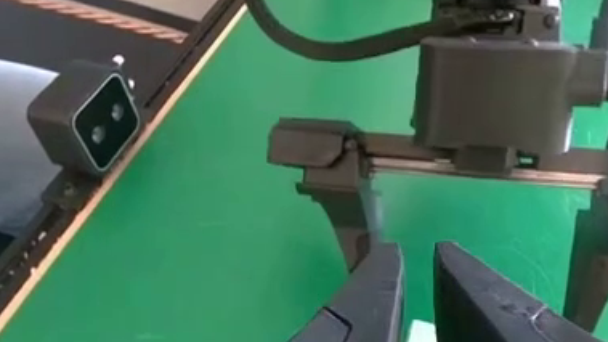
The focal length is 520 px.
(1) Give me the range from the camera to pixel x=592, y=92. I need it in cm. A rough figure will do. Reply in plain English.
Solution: The distance between the lens and pixel x=592, y=92 is 15 centimetres.
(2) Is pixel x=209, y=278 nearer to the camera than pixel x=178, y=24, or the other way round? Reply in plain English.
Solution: In the comparison between pixel x=178, y=24 and pixel x=209, y=278, the closer to the camera is pixel x=209, y=278.
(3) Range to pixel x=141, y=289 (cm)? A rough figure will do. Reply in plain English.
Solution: The distance from the camera to pixel x=141, y=289 comes out to 27 centimetres.
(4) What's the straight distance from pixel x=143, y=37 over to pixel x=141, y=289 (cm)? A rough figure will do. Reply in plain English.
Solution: Pixel x=141, y=289 lies at a distance from pixel x=143, y=37 of about 133 centimetres.
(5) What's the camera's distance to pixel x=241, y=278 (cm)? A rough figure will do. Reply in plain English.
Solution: The distance from the camera to pixel x=241, y=278 comes out to 27 centimetres.
